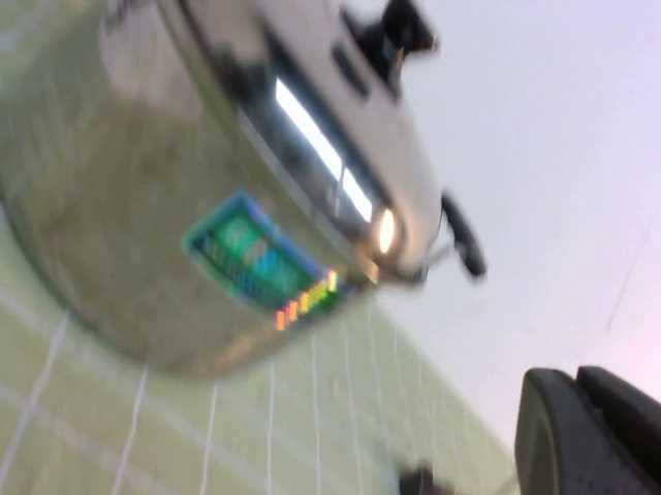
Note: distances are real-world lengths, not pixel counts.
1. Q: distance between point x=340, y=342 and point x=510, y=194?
~8.5 in
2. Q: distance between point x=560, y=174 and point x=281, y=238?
~14.6 in
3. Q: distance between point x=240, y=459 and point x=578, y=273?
~16.9 in
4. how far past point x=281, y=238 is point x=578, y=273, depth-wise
~13.7 in
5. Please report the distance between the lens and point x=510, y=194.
~23.4 in
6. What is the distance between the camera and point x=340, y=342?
~22.5 in
